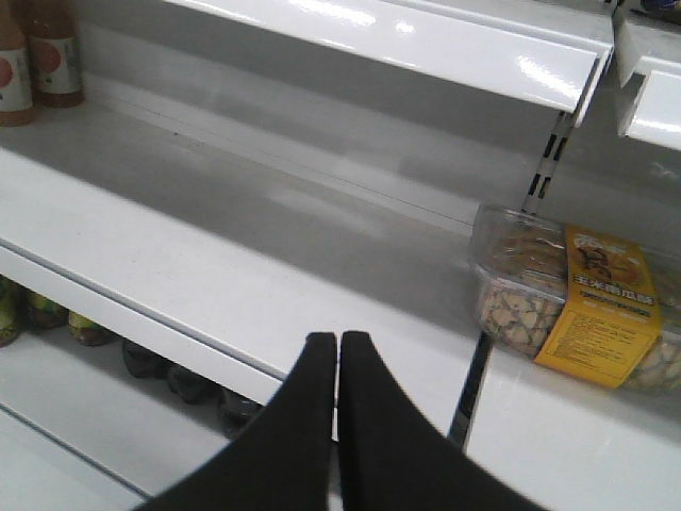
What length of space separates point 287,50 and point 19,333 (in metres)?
0.593

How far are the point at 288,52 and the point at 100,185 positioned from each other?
29.1cm

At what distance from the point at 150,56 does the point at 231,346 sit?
0.530 metres

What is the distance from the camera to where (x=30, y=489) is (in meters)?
0.659

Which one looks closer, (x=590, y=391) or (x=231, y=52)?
(x=590, y=391)

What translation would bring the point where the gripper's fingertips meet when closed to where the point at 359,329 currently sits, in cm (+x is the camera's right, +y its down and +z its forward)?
(1.8, 5.5, 38.1)

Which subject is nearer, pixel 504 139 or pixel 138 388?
pixel 504 139

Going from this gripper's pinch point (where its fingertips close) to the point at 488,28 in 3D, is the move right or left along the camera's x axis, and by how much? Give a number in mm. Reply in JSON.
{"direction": "right", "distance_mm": 72}

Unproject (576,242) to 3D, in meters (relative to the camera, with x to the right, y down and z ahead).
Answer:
(0.230, 0.001, 0.516)

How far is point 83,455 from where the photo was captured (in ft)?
2.271

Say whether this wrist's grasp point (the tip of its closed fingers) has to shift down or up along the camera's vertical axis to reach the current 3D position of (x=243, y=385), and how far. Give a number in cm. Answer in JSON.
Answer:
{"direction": "down", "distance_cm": 9.3}

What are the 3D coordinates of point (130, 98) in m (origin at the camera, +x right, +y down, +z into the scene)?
(-0.336, -0.229, 0.850)

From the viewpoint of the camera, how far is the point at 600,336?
441 mm

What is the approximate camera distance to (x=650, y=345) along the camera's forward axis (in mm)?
427

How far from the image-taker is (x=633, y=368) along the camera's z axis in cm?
44.7

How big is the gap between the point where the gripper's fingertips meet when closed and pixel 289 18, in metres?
0.235

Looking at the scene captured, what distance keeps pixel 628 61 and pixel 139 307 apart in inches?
16.81

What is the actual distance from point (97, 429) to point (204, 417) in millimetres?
137

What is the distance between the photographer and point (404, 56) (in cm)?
27.5

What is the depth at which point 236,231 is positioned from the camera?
0.616 meters

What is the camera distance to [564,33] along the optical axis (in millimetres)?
255

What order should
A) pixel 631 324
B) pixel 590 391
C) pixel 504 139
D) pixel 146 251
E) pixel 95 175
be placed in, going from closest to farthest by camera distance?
pixel 631 324 < pixel 590 391 < pixel 146 251 < pixel 504 139 < pixel 95 175

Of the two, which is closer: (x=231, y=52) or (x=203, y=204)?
(x=203, y=204)

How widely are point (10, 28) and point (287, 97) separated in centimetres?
39.2

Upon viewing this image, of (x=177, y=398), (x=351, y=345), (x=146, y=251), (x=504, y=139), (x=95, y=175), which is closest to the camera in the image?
(x=351, y=345)

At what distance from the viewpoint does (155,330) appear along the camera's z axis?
47.8cm

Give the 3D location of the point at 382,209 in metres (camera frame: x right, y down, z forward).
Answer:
(0.058, -0.043, 0.711)
